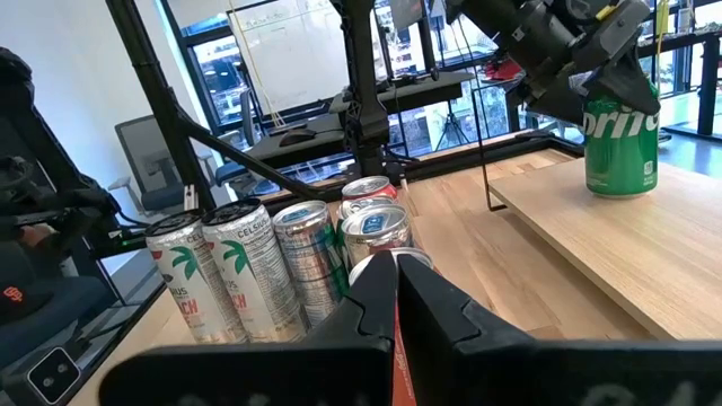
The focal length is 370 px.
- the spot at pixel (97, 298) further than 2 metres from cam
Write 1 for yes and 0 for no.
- 0
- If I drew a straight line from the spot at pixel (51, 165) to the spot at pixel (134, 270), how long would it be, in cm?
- Around 284.9 centimetres, point to point.
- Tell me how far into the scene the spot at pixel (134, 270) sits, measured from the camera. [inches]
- About 123.2 inches.
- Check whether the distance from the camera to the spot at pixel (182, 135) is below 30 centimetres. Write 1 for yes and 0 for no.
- 0
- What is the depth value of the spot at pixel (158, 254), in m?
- Estimated at 0.311 metres.
